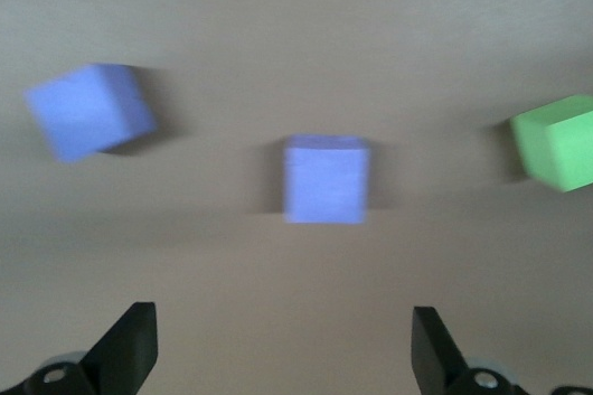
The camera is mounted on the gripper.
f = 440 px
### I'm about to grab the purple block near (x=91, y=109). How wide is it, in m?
0.083 meters

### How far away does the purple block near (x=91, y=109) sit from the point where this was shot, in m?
0.326 meters

